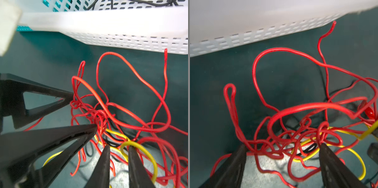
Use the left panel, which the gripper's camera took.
**Question:** Say the depth of the spot at (x=119, y=27).
A: 7 cm
B: 4 cm
C: 3 cm
**Answer:** A: 7 cm

**Question:** Say the depth of the spot at (x=74, y=101).
A: 18 cm
B: 12 cm
C: 8 cm
D: 27 cm
**Answer:** A: 18 cm

**Question:** Say the depth of the spot at (x=61, y=82).
A: 24 cm
B: 37 cm
**Answer:** A: 24 cm

